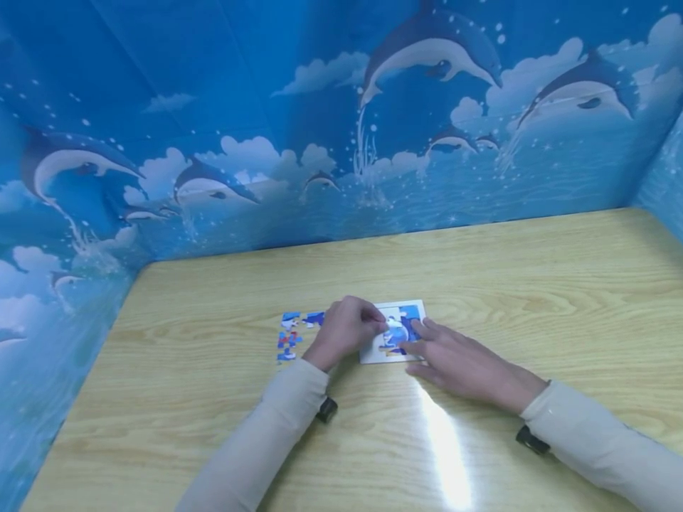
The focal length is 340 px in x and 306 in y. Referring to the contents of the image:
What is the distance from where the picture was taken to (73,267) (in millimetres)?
563

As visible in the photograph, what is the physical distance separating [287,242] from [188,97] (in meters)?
0.338

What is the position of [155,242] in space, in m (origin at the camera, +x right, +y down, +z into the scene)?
(-0.398, -0.031, 0.707)

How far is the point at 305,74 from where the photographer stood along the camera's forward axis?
429 millimetres

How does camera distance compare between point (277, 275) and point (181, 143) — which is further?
point (277, 275)

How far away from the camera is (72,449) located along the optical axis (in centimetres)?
48.2

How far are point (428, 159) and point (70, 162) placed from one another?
0.576 m

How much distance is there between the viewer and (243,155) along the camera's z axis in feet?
1.711

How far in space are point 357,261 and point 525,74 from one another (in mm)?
400

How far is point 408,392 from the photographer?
461 millimetres

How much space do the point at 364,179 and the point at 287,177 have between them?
5.05 inches

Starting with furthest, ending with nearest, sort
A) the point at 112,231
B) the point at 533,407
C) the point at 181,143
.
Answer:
the point at 112,231 > the point at 181,143 > the point at 533,407

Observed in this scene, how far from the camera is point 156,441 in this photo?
1.553ft

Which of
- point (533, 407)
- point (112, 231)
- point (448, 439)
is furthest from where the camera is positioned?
point (112, 231)

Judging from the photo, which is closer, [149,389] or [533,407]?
[533,407]

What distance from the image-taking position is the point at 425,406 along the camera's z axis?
446mm

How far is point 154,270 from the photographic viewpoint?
0.718 meters

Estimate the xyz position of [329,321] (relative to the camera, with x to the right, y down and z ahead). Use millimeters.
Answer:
(-16, 100, 464)

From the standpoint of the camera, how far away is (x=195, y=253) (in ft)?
2.300

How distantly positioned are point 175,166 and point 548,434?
63.2 centimetres

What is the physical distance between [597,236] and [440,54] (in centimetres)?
43.8

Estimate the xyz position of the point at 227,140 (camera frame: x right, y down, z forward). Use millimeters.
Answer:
(-174, -194, 507)
